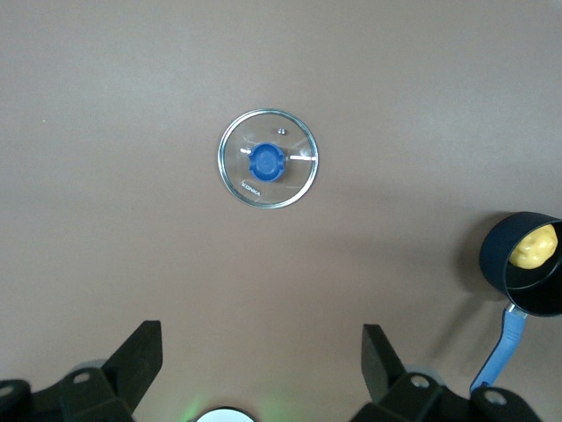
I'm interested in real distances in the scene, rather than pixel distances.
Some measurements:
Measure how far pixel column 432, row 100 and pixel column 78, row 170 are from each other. 62.8 cm
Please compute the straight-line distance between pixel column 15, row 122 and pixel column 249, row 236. 44.8 cm
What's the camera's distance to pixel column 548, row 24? 55.0 cm
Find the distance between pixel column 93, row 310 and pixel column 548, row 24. 94.8 cm
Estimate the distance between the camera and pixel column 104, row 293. 65.1 cm
